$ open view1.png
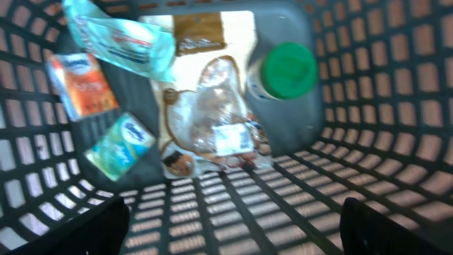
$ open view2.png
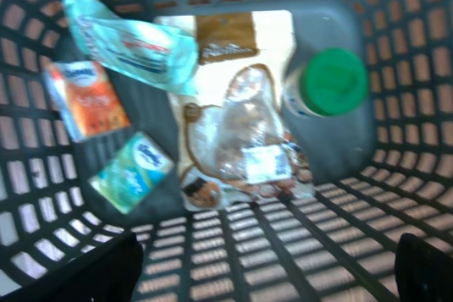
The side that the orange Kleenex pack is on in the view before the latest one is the left.
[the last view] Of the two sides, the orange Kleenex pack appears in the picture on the left.
